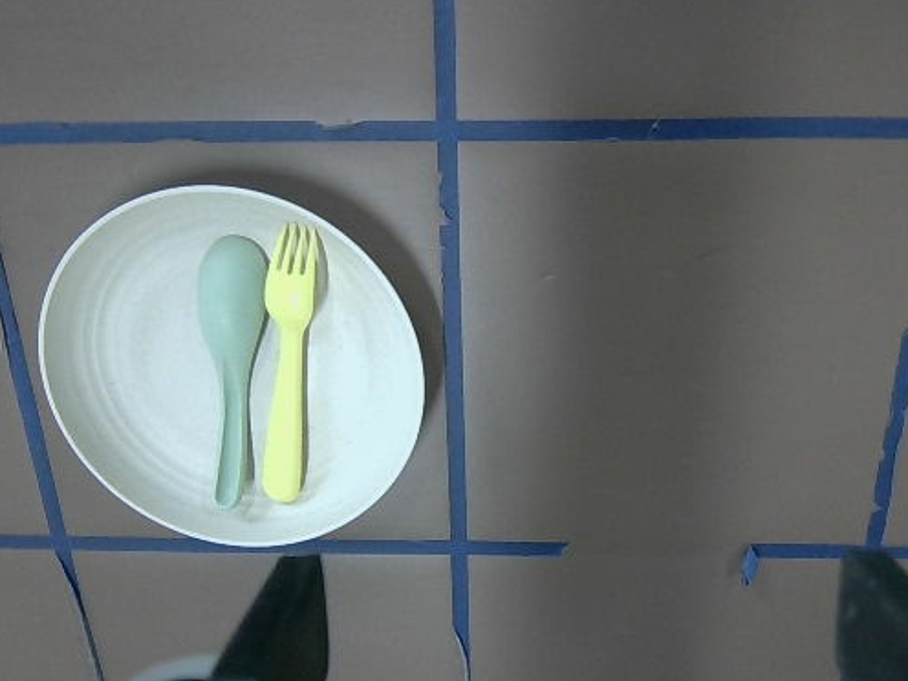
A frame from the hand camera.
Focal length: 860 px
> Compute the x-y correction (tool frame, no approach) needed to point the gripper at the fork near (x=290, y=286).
left: 13.2 cm, then up: 2.1 cm
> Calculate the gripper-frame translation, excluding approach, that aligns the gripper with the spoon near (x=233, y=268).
left: 16.2 cm, then up: 3.0 cm
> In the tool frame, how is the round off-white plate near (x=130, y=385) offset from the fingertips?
left: 22.9 cm, then down: 3.6 cm, then forward: 30.0 cm
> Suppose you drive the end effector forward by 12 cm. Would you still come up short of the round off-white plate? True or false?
true
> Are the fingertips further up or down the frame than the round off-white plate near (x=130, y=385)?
down
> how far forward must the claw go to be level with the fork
27.5 cm
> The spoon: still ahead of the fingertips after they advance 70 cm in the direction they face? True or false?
false
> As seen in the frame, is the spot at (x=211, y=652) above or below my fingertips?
below
